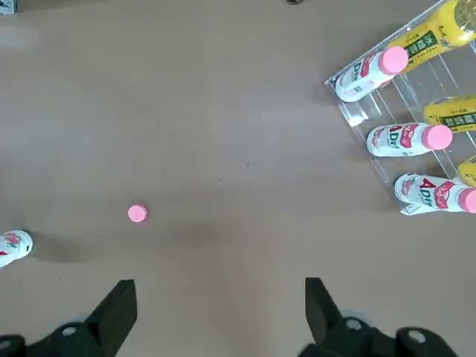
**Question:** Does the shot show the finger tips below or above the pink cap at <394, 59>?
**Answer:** below

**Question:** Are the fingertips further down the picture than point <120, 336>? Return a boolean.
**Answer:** false

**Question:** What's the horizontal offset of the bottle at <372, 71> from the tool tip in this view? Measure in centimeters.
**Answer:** right 22.3

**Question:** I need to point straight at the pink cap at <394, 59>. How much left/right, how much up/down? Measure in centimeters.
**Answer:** right 24.2; up 20.3

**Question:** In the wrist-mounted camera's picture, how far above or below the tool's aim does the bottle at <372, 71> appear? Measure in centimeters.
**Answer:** up 19.3

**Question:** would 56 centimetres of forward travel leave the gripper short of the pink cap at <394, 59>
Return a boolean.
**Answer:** false

